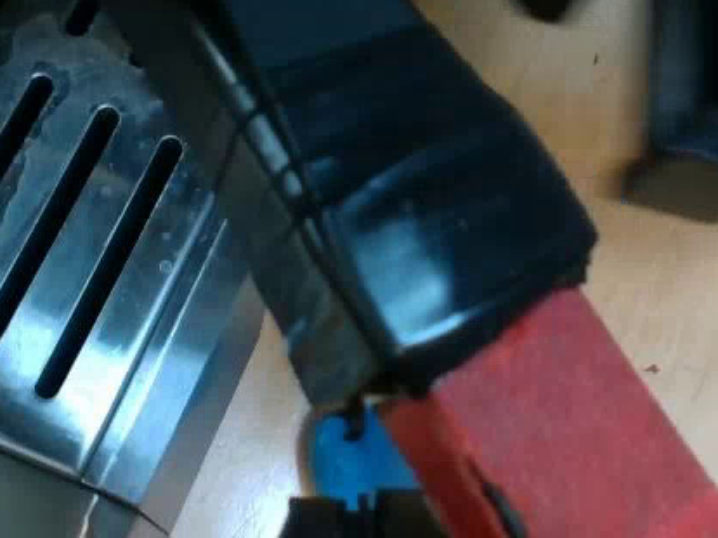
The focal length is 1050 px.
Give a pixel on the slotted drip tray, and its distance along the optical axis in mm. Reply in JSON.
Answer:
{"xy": [58, 262], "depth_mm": 224}

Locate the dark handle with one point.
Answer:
[439, 229]

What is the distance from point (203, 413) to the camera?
24.7cm

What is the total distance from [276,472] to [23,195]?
100 millimetres

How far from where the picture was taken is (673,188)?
0.17 meters

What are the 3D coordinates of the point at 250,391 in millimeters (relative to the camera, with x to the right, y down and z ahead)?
(-29, 33, 282)

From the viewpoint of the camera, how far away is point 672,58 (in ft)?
0.54

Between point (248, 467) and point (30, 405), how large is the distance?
0.256 feet

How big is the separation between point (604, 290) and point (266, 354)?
4.21 inches

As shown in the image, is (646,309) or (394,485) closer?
(394,485)

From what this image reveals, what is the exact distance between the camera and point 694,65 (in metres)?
0.16

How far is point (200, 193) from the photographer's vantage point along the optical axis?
23.7 cm

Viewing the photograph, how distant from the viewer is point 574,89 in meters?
0.34

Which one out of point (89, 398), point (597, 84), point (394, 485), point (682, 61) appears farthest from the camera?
point (597, 84)

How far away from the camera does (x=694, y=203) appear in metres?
0.18

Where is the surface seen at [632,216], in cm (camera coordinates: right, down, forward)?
(8.5, -1.6, 33.3)

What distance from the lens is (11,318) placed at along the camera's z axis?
0.22 metres

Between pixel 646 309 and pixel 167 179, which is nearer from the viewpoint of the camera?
pixel 167 179

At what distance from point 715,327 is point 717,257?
0.075ft
